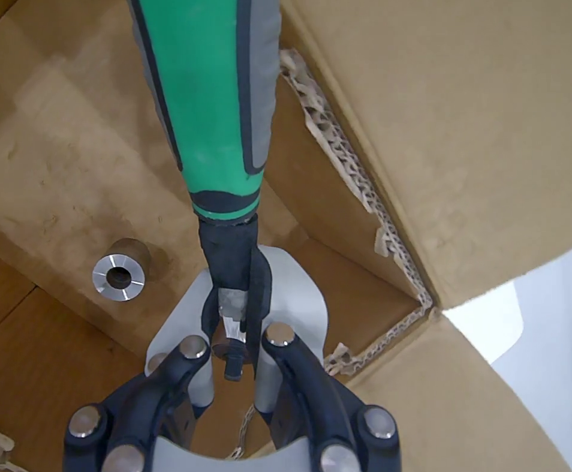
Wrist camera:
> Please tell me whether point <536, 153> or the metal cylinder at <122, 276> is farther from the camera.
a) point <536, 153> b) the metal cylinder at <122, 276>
b)
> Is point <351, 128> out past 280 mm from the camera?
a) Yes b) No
b)
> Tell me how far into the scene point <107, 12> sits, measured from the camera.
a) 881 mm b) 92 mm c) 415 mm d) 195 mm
d)
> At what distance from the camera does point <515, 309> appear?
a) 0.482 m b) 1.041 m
a)
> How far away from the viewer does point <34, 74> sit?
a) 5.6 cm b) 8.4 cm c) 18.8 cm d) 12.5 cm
c)
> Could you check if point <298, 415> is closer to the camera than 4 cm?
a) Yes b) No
b)
